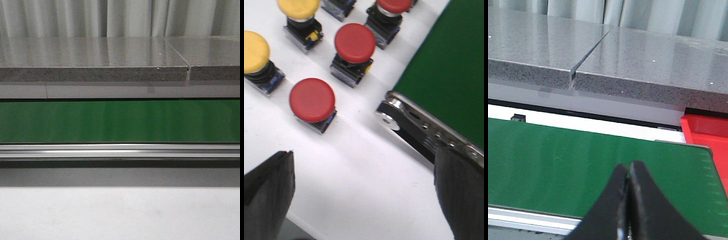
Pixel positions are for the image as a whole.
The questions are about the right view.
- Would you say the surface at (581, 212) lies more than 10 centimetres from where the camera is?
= Yes.
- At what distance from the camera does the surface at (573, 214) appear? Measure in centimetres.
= 26.4
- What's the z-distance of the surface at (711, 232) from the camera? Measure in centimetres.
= 25.8
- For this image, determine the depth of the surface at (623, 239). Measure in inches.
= 2.7
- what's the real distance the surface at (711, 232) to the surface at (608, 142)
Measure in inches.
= 6.4
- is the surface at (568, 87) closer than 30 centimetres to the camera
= No.
